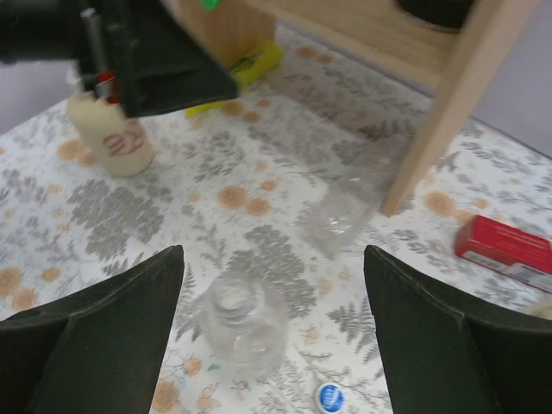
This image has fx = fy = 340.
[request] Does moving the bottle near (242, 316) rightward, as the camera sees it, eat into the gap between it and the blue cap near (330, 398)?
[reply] yes
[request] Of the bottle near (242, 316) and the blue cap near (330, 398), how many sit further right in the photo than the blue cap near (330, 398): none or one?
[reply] none
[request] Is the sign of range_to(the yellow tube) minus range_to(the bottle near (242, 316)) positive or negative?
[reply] positive
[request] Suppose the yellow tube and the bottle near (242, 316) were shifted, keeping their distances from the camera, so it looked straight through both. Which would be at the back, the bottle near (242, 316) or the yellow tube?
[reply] the yellow tube
